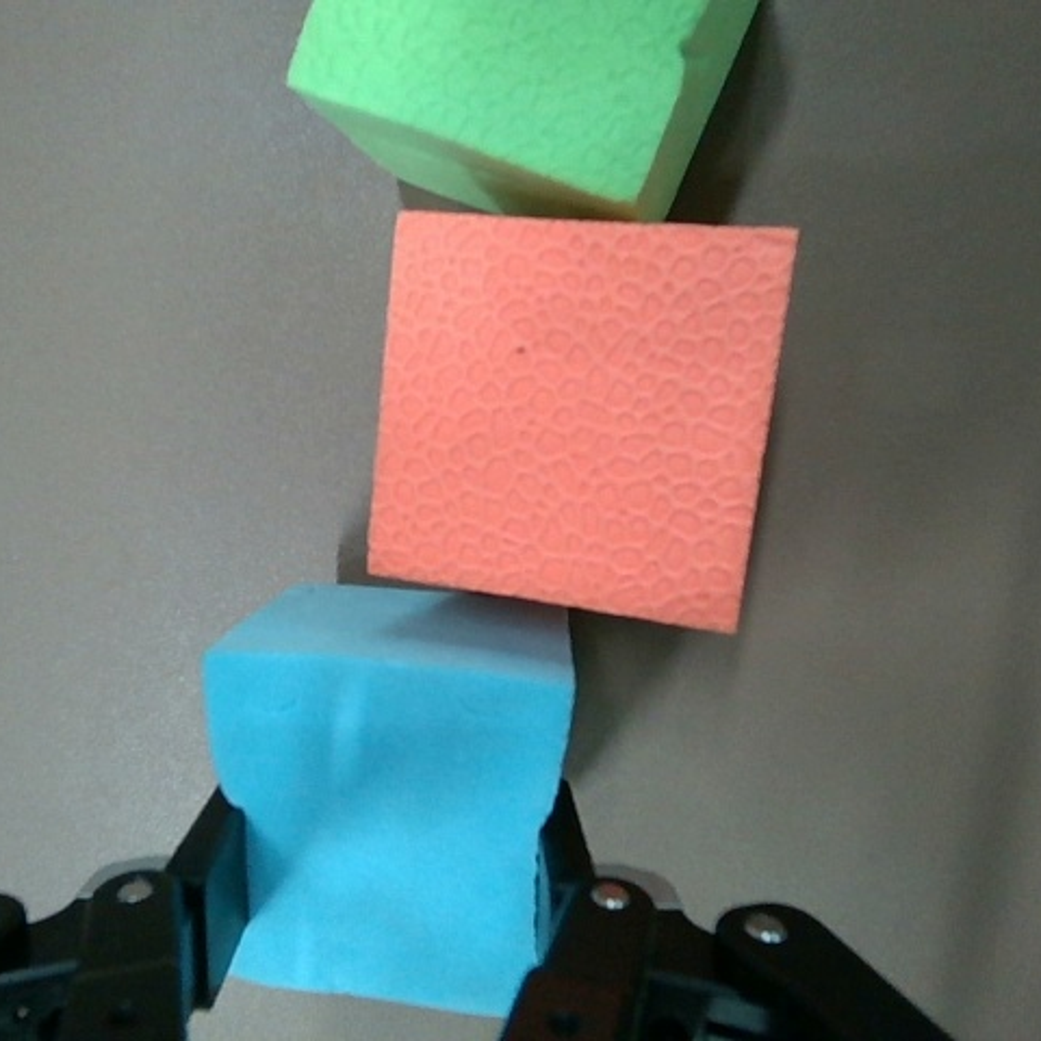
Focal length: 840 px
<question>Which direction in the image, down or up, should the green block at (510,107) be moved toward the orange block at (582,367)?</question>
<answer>down</answer>
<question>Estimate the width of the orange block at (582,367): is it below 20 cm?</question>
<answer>yes</answer>
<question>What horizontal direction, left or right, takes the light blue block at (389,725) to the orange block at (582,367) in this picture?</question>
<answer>right</answer>
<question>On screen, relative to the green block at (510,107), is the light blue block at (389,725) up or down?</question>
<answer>down</answer>
